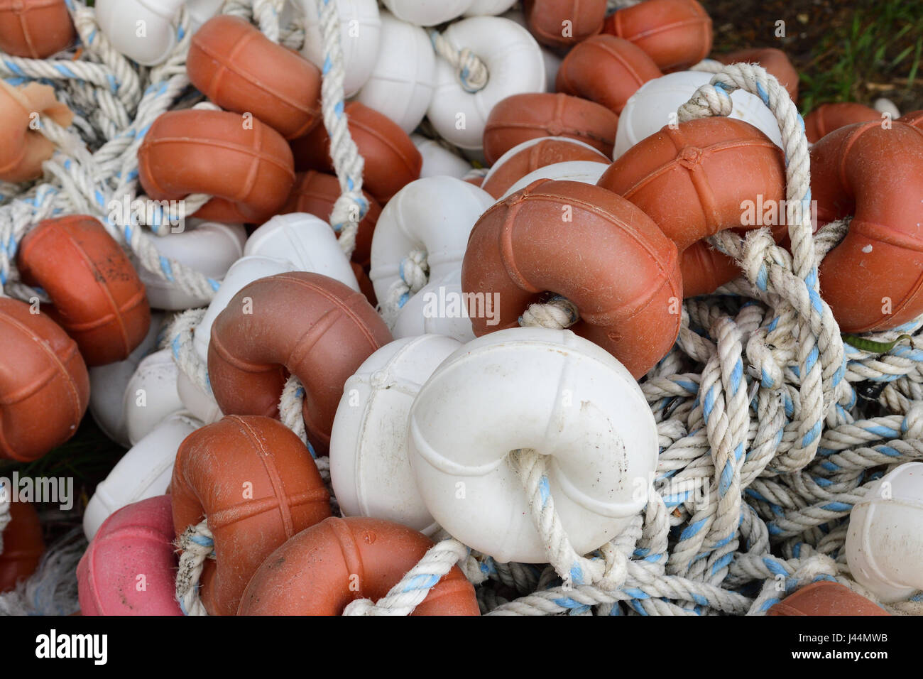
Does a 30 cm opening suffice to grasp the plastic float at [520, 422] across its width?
yep
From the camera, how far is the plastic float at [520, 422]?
around 62.9 cm
